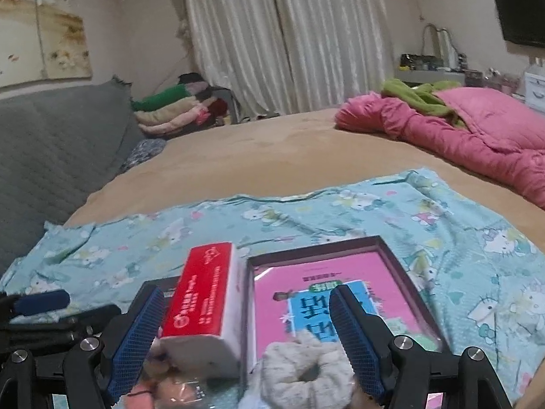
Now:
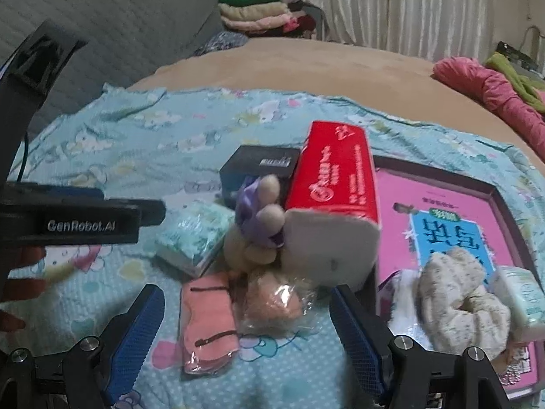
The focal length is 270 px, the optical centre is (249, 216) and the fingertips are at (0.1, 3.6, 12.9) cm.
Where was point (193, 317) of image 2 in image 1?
out of view
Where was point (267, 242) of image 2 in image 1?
[156, 360]
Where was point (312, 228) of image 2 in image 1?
[181, 346]
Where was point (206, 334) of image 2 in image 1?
out of view
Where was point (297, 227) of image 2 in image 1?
[171, 347]
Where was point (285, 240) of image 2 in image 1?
[168, 357]
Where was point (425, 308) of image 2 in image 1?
[263, 387]
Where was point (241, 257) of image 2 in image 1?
[150, 370]
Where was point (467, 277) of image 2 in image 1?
[301, 355]
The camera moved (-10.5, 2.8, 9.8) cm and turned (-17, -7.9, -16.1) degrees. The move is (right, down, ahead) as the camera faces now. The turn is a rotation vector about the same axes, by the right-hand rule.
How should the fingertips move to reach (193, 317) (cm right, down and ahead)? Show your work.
Same point in image 1: out of view, so can't triangulate
Estimated depth ≈ 19.6 cm
Right of the camera ≈ -4.3 cm
Down from the camera ≈ 7.8 cm
Offset = (right, down, depth) − fingertips = (-4.3, 7.8, 19.6) − (0.1, 3.6, 12.9) = (-4.4, 4.2, 6.7) cm
Between the fingers? no
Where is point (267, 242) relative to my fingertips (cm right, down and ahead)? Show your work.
Same point in image 1: (156, 360)
Lens distortion: too large to triangulate
Estimated depth ≈ 19.6 cm
Right of the camera = (x − centre x) × depth / focal length = (267 − 249) × 19.6 / 270 = 1.3 cm
Down from the camera = (y − centre y) × depth / focal length = (242 − 216) × 19.6 / 270 = 1.9 cm
Offset = (right, down, depth) − fingertips = (1.3, 1.9, 19.6) − (0.1, 3.6, 12.9) = (1.2, -1.7, 6.7) cm
Between the fingers? no
